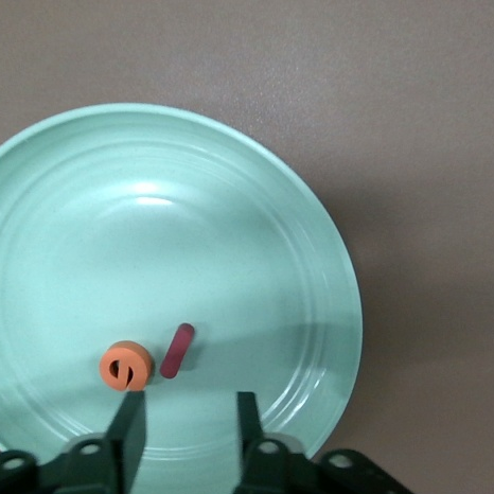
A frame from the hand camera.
With a tolerance of 4.3 centimeters, is the gripper pointed at the plate at (121, 222)? Return JSON. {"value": false}
Is the plate at (121, 222) beyond where the jaws end up after a 5 centimeters advance along their pointing direction? Return JSON. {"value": false}
